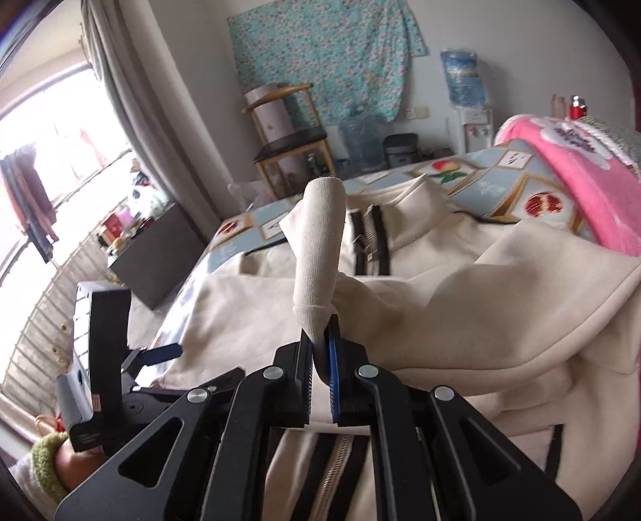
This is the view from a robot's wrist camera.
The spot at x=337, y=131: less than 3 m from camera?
yes
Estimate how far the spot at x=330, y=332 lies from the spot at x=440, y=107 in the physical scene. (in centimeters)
Looks like 183.4 cm.
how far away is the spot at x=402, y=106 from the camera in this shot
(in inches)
Maybe 54.1 in.
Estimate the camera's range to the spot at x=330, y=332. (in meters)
Close to 0.103 m.
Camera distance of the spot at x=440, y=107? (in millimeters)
Somewhere near 1290 mm.
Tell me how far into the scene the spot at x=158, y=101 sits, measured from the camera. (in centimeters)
The depth is 110.9 cm.
